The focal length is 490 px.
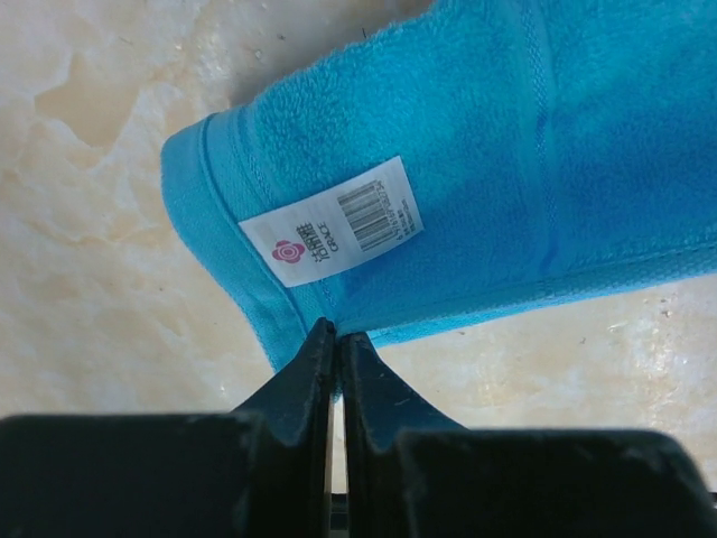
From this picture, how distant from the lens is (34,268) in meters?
0.218

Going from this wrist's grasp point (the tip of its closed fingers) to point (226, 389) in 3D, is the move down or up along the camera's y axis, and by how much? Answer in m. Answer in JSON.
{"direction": "down", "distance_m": 0.043}

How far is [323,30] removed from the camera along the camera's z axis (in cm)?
14.6

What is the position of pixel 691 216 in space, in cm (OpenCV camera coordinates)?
(9.8, -1.5, 14.5)

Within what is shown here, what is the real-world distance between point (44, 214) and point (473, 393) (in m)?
0.206

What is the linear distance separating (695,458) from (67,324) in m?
0.310

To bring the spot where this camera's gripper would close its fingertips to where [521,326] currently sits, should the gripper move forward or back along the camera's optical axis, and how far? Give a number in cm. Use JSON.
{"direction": "forward", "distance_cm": 5.1}

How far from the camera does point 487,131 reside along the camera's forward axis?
145 millimetres

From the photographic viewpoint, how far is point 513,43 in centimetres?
13.3

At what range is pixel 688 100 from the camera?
0.454ft

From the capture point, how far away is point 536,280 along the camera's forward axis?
156mm

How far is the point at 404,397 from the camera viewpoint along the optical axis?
88mm

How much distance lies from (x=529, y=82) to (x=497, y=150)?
0.067ft

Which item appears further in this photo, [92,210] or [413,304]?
[92,210]

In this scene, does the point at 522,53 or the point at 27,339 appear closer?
the point at 522,53

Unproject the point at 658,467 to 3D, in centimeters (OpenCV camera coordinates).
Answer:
(2.0, 1.3, 3.3)

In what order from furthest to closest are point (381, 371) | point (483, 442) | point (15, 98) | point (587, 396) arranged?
point (587, 396) → point (15, 98) → point (381, 371) → point (483, 442)

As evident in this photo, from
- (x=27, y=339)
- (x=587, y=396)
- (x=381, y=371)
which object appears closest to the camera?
(x=381, y=371)

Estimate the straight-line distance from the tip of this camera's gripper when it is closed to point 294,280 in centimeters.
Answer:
2.5

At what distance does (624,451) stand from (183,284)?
0.664 ft

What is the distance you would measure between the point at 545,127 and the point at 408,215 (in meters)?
0.048

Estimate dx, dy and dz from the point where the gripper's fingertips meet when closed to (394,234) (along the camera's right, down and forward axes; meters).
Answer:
(0.018, -0.030, 0.011)

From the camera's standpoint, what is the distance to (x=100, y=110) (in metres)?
0.170

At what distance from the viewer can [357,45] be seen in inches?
5.27

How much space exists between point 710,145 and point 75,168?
217 mm

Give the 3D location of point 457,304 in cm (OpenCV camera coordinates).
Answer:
(3.2, 1.1, 15.7)

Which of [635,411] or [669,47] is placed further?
[635,411]
